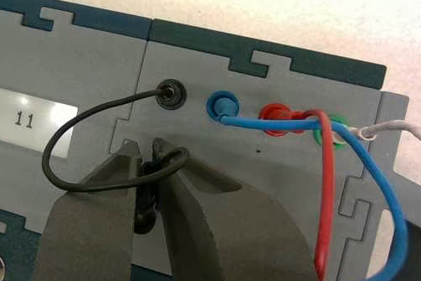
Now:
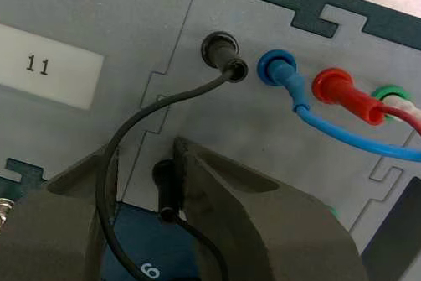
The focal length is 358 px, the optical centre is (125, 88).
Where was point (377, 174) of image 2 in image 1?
[344, 209]
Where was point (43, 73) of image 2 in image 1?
[28, 126]
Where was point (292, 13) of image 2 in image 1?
[227, 59]
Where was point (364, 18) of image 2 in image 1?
[289, 59]
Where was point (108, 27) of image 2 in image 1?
[79, 83]
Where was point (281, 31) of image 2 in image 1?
[221, 75]
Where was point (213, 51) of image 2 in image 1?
[164, 95]
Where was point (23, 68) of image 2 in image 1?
[12, 123]
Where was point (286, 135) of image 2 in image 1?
[245, 172]
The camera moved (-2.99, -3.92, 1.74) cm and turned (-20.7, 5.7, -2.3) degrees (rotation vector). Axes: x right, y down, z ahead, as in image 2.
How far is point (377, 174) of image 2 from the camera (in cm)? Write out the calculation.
In image 1: (344, 209)
Lens distortion: small
Without the rotation = (344, 209) rotated by (20.7, -5.7, 2.3) degrees = (286, 80)
Parallax in y = 80 − 174 = -94 px
Pixels from centre = 80 − 88 = -8 px
Depth = (focal length × move down − pixels from centre × move ahead) / parallax = (358 × (-3.92) − (-8) × 1.74) / (-94) = (-1403.36 − (-13.92)) / (-94) = -1389.44 / (-94) = 14.8 cm
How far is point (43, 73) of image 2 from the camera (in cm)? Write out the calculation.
In image 1: (28, 126)
Lens distortion: small
Without the rotation = (28, 126) rotated by (20.7, -5.7, 2.3) degrees = (-14, -12)
Parallax in y = -12 − 73 = -85 px
Pixels from centre = -12 − 88 = -100 px
Depth = (focal length × move down − pixels from centre × move ahead) / parallax = (358 × (-3.92) − (-100) × 1.74) / (-85) = (-1403.36 − (-174)) / (-85) = -1229.36 / (-85) = 14.5 cm
